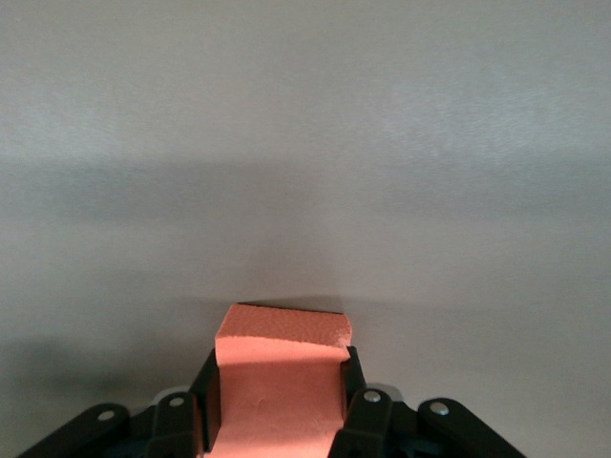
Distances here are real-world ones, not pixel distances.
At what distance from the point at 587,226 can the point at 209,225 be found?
0.192 meters

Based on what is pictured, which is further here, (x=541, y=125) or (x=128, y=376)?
(x=128, y=376)

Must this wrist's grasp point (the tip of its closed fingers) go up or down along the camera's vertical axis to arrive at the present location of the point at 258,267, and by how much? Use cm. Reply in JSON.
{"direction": "up", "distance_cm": 4.1}

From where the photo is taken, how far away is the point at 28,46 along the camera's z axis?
0.564ft

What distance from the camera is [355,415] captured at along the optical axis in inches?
4.16

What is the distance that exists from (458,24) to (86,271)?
8.69 inches

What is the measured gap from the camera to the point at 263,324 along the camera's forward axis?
160 millimetres

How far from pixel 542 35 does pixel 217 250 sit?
0.611 feet

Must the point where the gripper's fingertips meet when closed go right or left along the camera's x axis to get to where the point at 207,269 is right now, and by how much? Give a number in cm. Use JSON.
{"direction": "left", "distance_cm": 4.1}

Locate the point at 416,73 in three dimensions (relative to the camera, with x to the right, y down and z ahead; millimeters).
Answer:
(51, -74, 173)

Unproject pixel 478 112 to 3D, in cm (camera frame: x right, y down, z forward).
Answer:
(8.2, -5.7, 17.6)

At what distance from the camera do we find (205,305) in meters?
0.194

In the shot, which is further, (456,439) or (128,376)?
(128,376)

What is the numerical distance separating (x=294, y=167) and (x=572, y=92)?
0.451ft

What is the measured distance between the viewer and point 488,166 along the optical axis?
0.594 feet

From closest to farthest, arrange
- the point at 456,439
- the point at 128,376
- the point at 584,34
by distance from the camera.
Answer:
1. the point at 456,439
2. the point at 584,34
3. the point at 128,376

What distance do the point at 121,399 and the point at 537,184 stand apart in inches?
9.81

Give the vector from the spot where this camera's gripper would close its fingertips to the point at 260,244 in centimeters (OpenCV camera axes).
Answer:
(-1.4, -5.2, 2.5)

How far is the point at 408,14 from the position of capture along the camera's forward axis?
0.169 m

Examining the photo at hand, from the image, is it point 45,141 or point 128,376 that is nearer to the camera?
point 45,141

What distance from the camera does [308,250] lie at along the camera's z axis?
19.0cm

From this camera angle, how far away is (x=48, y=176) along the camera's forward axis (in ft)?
0.602

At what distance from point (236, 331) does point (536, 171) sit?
0.530 feet

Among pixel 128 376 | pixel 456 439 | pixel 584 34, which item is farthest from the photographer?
pixel 128 376

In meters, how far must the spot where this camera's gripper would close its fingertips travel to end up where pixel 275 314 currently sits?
0.024

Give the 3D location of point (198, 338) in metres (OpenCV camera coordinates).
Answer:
(-0.059, 0.058, 0.197)

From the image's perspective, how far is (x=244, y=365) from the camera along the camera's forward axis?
0.466ft
